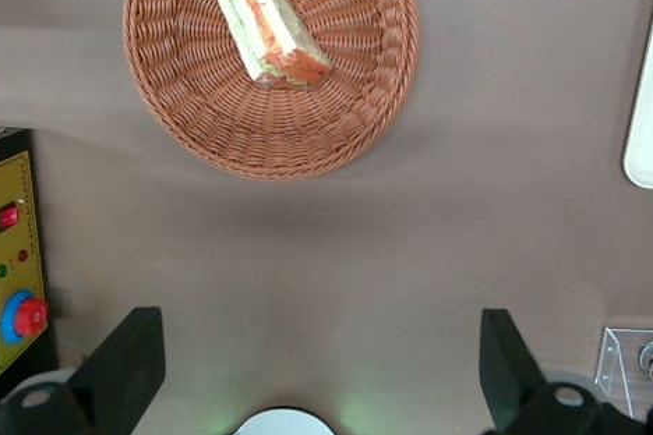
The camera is 23 inches above the tabletop.
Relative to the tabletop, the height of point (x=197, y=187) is 0 inches.
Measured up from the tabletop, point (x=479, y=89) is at 0 inches.
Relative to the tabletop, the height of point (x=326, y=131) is 1 inch.
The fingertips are 18 inches off the tabletop.
